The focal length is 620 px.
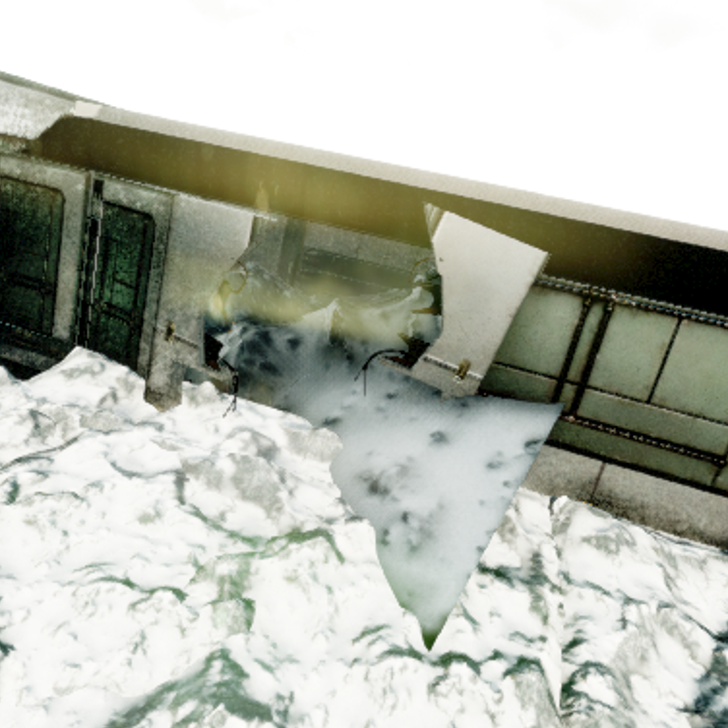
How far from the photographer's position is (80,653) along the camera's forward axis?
4198 millimetres

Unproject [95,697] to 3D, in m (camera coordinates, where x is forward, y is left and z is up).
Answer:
(3.96, 1.80, -2.23)

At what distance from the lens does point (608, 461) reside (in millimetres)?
7404

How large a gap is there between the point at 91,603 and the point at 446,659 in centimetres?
277

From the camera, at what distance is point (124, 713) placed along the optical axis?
3897mm

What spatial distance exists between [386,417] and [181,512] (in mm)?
2850

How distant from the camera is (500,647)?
5.16 m

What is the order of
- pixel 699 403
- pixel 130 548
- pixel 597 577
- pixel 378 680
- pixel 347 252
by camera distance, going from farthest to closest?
pixel 347 252
pixel 699 403
pixel 597 577
pixel 130 548
pixel 378 680

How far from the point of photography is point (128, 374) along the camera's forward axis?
25.8 ft

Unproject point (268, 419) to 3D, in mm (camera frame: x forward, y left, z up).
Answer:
(7783, 1240, -698)

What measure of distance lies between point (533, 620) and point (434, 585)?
92cm

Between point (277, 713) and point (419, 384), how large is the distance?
4.48 m

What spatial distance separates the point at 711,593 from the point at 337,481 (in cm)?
392

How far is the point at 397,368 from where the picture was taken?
7.40 m

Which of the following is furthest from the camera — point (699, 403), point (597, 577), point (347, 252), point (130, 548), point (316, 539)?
point (347, 252)

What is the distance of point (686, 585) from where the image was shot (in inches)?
261

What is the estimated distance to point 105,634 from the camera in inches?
173

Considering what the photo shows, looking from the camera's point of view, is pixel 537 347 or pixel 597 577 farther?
pixel 537 347

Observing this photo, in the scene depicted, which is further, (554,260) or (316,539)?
(554,260)

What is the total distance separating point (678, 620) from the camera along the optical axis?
234 inches

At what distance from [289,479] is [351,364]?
8.00 feet

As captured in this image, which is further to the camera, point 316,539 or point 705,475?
point 705,475

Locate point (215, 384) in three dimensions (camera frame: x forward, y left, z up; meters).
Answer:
(8.78, 2.16, -0.29)
